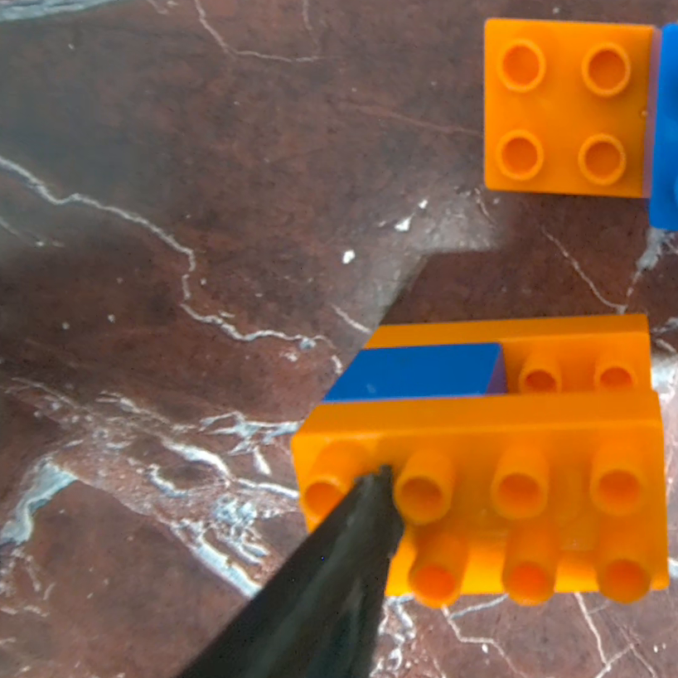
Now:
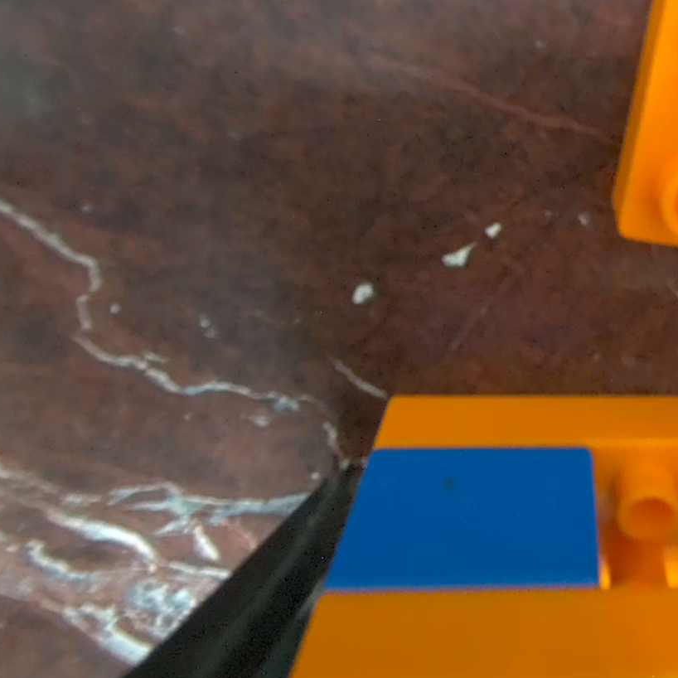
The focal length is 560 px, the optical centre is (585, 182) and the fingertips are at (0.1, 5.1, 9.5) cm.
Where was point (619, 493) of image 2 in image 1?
[519, 371]
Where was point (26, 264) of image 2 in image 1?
[155, 257]
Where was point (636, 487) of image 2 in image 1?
[529, 365]
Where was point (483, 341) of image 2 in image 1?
[428, 284]
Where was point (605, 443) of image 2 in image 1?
[509, 339]
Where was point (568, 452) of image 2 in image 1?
[483, 344]
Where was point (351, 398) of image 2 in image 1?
[348, 335]
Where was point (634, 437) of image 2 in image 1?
[529, 335]
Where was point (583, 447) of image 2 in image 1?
[494, 342]
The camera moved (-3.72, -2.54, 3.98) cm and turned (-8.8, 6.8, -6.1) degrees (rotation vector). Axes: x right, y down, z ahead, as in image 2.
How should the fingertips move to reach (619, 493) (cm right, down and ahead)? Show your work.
In image 1: (519, 371)
Lens distortion: small
Without the rotation = (519, 371) rotated by (8.8, -6.8, 6.1) degrees = (439, 271)
Disparity in y = 271 - 493 = -222 px
Pixels from centre = 271 - 182 = 89 px
Depth = (focal length * move down - pixels from centre * move ahead) / disparity = (560 * (-2.54) - 89 * 3.98) / (-222) = (-1422.4 - 354.22) / (-222) = -1776.62 / (-222) = 8.0 cm
Right of the camera ~ 0.5 cm
Down from the camera ~ 4.1 cm
From the fingertips = (right, down, depth) - fingertips = (0.5, 4.1, 8.0) - (0.1, 5.1, 9.5) = (0.4, -1.0, -1.5) cm
Between the fingers? maybe
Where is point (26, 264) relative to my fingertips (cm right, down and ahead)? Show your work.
In image 1: (155, 257)
Lens distortion: small
Without the rotation = (155, 257) rotated by (8.8, -6.8, 6.1) degrees = (38, 119)
Disparity in y = 119 - 264 = -145 px
Pixels from centre = 119 - 182 = -63 px
Depth = (focal length * move down - pixels from centre * move ahead) / disparity = (560 * (-2.54) - (-63) * 3.98) / (-145) = (-1422.4 - (-250.74)) / (-145) = -1171.66 / (-145) = 8.1 cm
Right of the camera = (x - centre x) * depth / focal length = (26 - 585) * 8.1 / 560 = -8.1 cm
Down from the camera = (y - centre y) * depth / focal length = (264 - 182) * 8.1 / 560 = 1.2 cm
From the fingertips = (right, down, depth) - fingertips = (-8.1, 1.2, 8.1) - (0.1, 5.1, 9.5) = (-8.2, -3.9, -1.4) cm
Between the fingers? no
